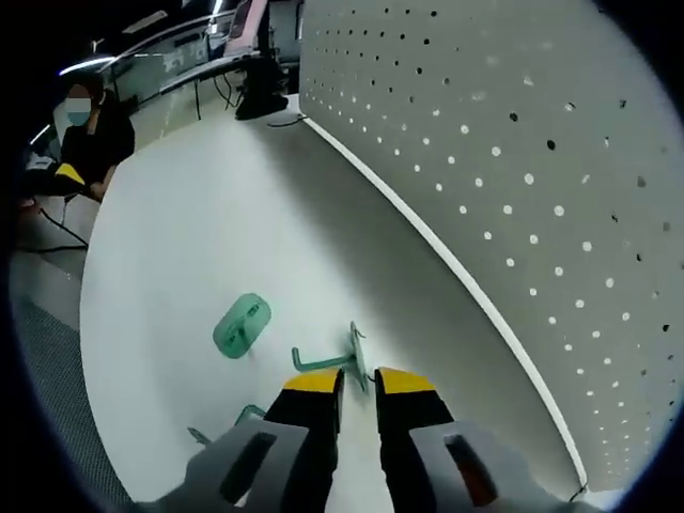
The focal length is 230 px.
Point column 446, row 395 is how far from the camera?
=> 4.8 inches
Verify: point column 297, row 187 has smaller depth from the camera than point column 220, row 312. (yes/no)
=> No
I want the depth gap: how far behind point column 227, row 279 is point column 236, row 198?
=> 1.8 inches
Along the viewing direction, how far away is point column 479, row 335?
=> 5.8 inches
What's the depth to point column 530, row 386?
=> 4.9 inches
